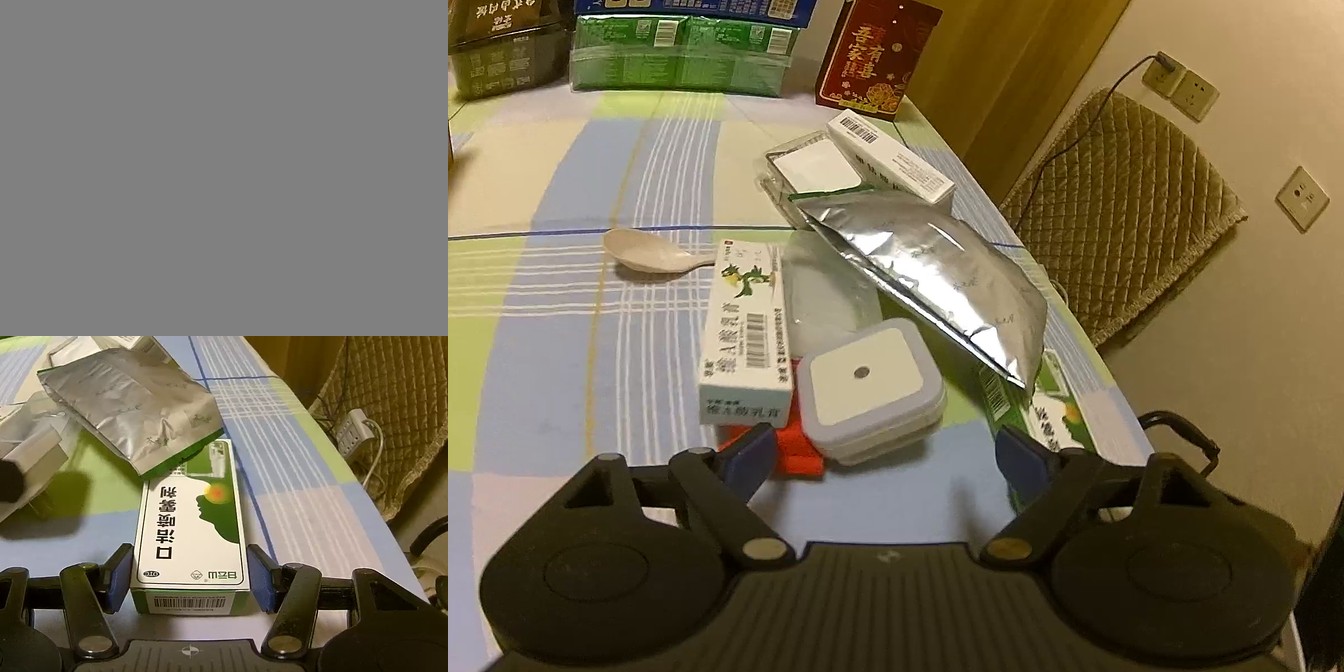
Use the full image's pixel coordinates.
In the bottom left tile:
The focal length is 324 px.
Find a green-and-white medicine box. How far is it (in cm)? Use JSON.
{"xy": [191, 516], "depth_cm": 15.2}
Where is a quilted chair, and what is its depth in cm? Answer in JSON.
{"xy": [420, 369], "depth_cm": 51.8}
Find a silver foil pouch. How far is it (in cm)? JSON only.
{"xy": [130, 408], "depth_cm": 20.5}
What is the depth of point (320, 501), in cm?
22.3
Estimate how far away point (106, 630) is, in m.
0.062
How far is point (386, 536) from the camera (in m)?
0.196
